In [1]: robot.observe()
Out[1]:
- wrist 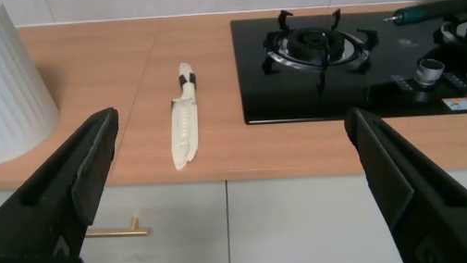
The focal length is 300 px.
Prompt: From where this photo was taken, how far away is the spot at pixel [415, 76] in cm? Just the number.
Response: 54.5

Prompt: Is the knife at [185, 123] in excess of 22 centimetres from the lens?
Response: yes

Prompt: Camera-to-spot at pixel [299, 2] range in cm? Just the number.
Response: 86.0

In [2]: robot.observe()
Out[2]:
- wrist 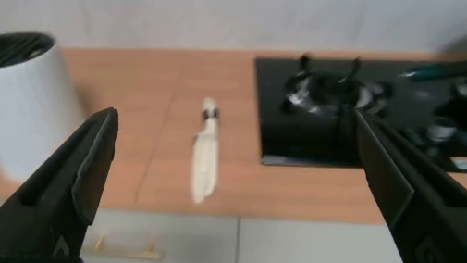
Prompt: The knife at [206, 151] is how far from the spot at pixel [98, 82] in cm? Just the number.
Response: 34.2

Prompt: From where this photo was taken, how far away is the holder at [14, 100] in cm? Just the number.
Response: 38.4

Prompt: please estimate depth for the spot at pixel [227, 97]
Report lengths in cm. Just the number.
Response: 63.1

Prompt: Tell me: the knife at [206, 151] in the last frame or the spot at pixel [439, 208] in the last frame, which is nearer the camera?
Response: spot at pixel [439, 208] in the last frame

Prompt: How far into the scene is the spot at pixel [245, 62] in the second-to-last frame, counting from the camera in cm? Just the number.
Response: 57.2

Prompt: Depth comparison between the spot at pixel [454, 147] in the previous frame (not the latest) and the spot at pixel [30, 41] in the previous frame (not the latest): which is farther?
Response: spot at pixel [30, 41] in the previous frame (not the latest)

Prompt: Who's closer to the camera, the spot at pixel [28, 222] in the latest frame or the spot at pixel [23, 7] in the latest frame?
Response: spot at pixel [28, 222] in the latest frame

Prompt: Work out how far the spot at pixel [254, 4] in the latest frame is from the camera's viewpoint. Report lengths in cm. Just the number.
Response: 83.2

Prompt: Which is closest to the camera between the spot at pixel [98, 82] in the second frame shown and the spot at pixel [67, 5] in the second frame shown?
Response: spot at pixel [98, 82] in the second frame shown

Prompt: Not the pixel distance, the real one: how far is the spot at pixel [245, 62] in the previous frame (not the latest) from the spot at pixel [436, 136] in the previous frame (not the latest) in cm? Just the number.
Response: 32.4

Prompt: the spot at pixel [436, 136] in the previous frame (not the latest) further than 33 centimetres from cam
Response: yes

